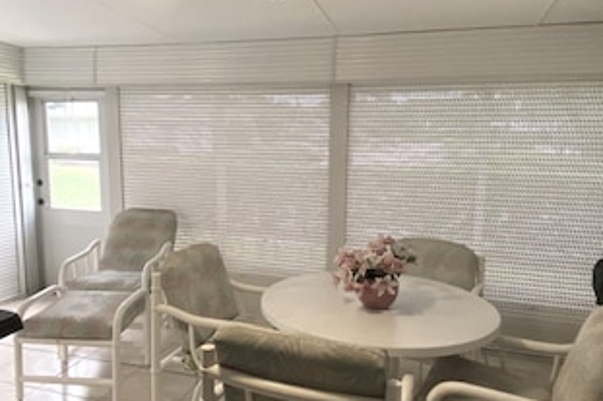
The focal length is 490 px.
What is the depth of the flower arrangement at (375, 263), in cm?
213.8
